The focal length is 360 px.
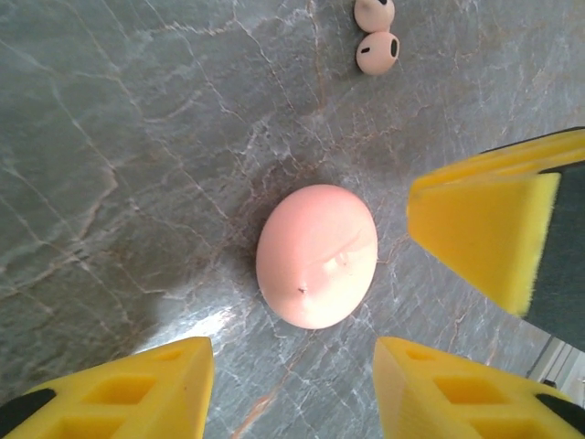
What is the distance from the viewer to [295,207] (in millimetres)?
112

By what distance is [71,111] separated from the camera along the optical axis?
0.082 meters

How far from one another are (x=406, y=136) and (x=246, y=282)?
0.348 ft

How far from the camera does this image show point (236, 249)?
116mm

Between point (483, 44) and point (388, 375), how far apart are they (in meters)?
0.217

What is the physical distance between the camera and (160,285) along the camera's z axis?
0.331 ft

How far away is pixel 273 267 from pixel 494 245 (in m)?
0.060

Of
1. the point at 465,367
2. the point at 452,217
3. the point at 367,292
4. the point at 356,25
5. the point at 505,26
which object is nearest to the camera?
the point at 465,367

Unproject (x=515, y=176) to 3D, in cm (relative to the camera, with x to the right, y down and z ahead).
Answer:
(5.5, -1.1, 8.6)

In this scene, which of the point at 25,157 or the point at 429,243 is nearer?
the point at 25,157

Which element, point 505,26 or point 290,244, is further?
point 505,26

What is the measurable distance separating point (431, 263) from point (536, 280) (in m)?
0.120

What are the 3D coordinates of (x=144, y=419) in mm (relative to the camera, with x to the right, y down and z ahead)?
(-22, 31, 56)

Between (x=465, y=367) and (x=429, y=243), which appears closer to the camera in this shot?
(x=465, y=367)

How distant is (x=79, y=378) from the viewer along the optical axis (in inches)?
2.63

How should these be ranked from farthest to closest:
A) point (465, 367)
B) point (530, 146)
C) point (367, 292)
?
1. point (367, 292)
2. point (530, 146)
3. point (465, 367)

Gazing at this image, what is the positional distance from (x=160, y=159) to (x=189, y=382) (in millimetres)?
57

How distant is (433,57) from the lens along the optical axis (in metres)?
0.180

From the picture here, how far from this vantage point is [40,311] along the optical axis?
8.3 cm

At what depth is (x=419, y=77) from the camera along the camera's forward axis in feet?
0.568

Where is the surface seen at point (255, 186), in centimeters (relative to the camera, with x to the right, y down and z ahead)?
(-1.1, -1.1, 11.8)

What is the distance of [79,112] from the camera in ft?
0.273
